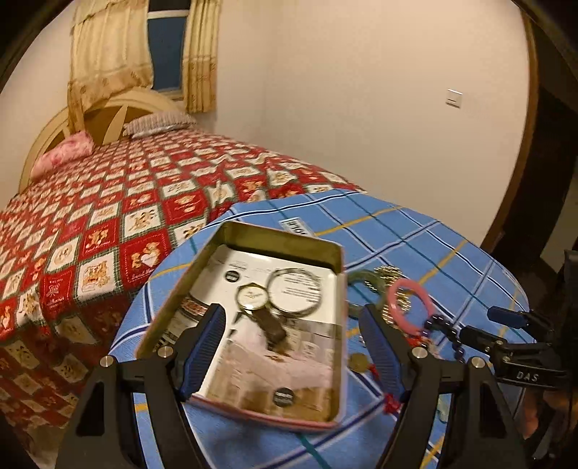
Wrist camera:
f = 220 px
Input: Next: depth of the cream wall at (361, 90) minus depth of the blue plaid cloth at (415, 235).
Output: 0.776 m
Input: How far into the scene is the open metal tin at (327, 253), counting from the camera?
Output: 0.268 m
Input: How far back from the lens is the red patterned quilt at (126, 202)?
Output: 0.391 m
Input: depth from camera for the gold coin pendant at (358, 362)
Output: 0.188 m
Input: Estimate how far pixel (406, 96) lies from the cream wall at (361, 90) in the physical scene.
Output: 0.319 m
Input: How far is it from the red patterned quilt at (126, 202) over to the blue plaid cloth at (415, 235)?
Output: 0.605 m
